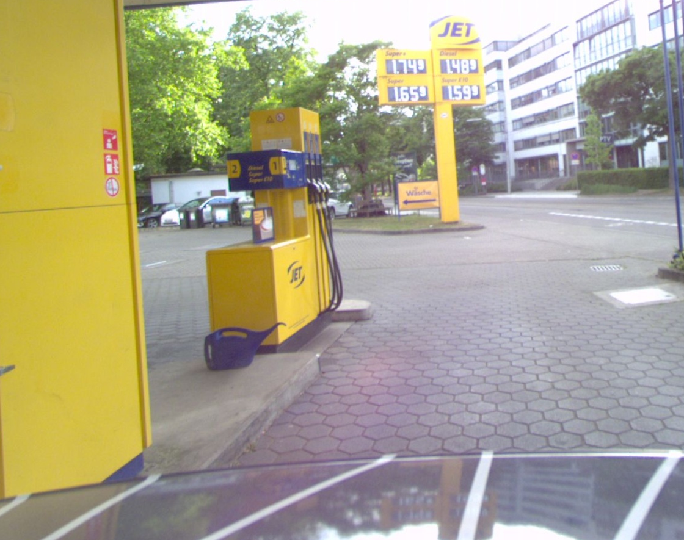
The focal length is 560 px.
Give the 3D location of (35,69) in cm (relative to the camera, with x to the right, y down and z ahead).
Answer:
(-122, -85, 261)

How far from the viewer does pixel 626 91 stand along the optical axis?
112 feet

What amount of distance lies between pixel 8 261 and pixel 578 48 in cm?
6489

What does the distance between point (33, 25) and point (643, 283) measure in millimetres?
8124

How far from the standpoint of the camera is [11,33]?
97.7 inches

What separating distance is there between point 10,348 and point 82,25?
56.4 inches

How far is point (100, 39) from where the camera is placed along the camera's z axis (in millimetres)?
2945

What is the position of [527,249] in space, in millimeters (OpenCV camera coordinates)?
(4788, -456, 13757)

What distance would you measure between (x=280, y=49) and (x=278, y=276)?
5844cm

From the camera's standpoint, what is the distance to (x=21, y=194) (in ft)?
8.45

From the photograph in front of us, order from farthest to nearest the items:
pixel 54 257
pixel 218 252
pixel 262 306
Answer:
pixel 218 252 → pixel 262 306 → pixel 54 257

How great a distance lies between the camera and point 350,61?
83.3 feet

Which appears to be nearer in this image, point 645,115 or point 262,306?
point 262,306

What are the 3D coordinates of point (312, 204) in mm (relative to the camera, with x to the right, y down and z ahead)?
(-240, -667, 5852)

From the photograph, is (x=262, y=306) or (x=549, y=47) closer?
(x=262, y=306)

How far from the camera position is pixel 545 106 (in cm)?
6702

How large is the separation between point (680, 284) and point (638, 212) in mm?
16012

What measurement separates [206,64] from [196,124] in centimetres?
420

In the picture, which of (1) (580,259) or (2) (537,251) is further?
(2) (537,251)

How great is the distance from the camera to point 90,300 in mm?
2943

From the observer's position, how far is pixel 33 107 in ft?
8.56

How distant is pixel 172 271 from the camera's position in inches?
609

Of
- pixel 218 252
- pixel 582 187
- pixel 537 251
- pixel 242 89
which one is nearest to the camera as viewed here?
pixel 537 251
